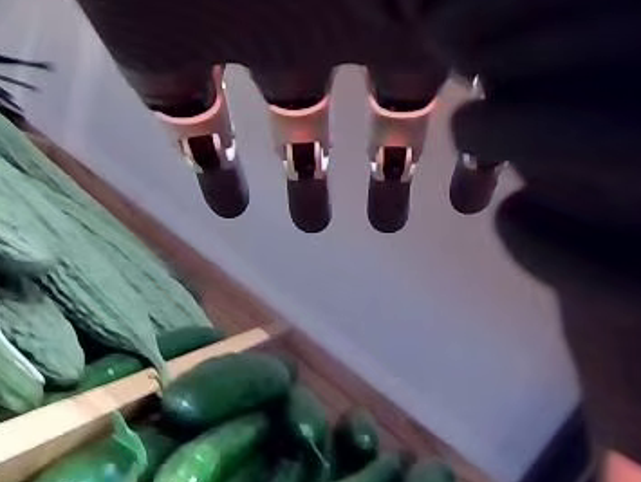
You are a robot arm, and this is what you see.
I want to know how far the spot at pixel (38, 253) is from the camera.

334 millimetres

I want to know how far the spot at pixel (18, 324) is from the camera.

305 millimetres

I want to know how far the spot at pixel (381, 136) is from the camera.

162 millimetres

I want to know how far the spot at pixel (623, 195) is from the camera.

59 millimetres

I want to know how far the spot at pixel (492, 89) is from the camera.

65 millimetres

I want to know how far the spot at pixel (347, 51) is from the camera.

81 millimetres

